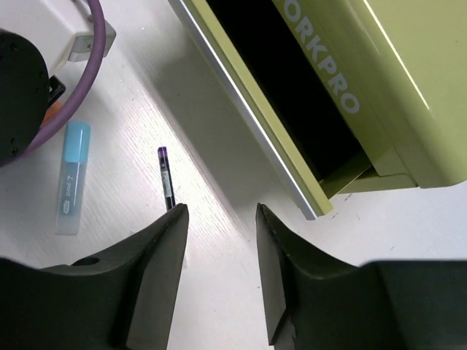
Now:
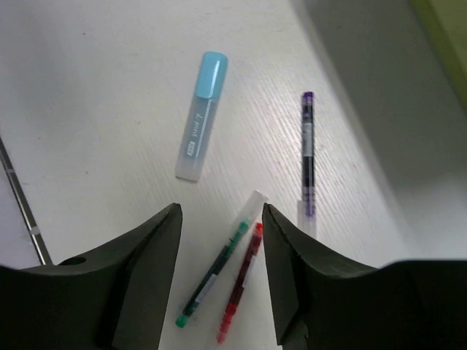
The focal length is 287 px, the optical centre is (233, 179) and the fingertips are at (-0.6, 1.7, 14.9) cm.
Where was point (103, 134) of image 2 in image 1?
out of view
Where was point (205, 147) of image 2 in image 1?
[80, 203]
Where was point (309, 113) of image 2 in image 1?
[165, 163]
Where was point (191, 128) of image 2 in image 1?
[64, 190]
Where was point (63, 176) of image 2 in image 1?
out of view
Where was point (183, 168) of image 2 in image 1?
[61, 224]
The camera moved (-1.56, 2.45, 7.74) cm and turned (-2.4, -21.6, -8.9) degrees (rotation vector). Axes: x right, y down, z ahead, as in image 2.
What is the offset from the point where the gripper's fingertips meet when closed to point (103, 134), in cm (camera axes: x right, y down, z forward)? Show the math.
In image 1: out of view, so can't triangulate
Depth ≈ 27.4 cm
Right of the camera = (x - centre x) * depth / focal length = (103 - 233) * 27.4 / 287 = -12.4 cm
Down from the camera = (y - centre y) * depth / focal length = (134 - 179) * 27.4 / 287 = -4.3 cm
From the fingertips = (right, down, depth) - fingertips = (-12.4, -4.3, 27.4) - (-0.6, 1.7, 14.9) = (-11.8, -6.0, 12.5) cm
Between the fingers? no
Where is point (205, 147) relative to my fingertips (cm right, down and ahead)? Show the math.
In image 1: (80, 203)
Lens distortion: small
Without the rotation = (80, 203) rotated by (2.4, 21.6, 8.9) degrees = (200, 175)
Parallax in y = 175 - 147 = 28 px
Pixels from centre = 175 - 179 = -4 px
Depth = (focal length * move down - pixels from centre * move ahead) / parallax = (287 * 2.45 - (-4) * 7.74) / 28 = (703.15 - (-30.96)) / 28 = 734.11 / 28 = 26.2 cm
Right of the camera = (x - centre x) * depth / focal length = (205 - 233) * 26.2 / 287 = -2.6 cm
Down from the camera = (y - centre y) * depth / focal length = (147 - 179) * 26.2 / 287 = -2.9 cm
From the fingertips = (right, down, depth) - fingertips = (-2.6, -2.9, 26.2) - (-0.6, 1.7, 14.9) = (-2.0, -4.6, 11.3) cm
Between the fingers? no
